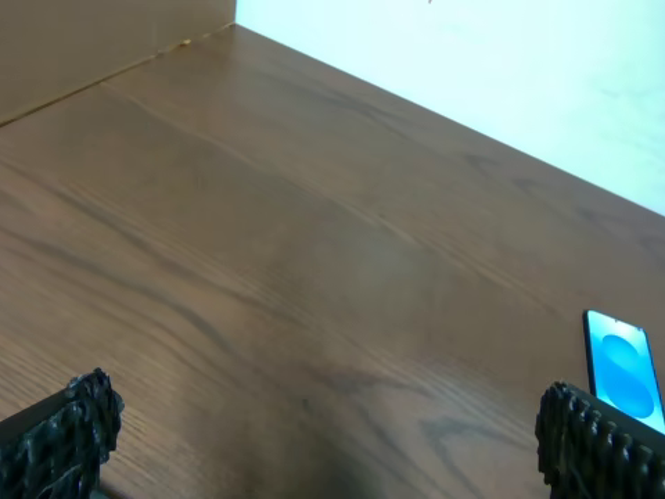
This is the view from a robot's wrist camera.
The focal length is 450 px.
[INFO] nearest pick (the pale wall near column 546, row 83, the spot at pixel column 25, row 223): spot at pixel column 25, row 223
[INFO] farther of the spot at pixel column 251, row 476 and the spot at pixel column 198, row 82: spot at pixel column 198, row 82
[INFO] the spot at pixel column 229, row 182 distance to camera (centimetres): 55.6
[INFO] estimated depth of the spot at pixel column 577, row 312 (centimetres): 54.5
